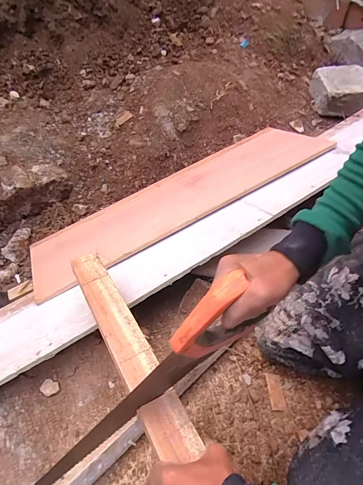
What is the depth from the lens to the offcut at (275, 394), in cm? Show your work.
Edge pixels: (271, 374), (280, 411)
Physical span across the view ≈ 7.3 cm
Apparent span = √((280 − 271)² + (411 − 374)²) = 38 px
Focal length ≈ 320 px
Depth = focal length × physical span / apparent span = 320 × 7.3 / 38 = 61.5 cm
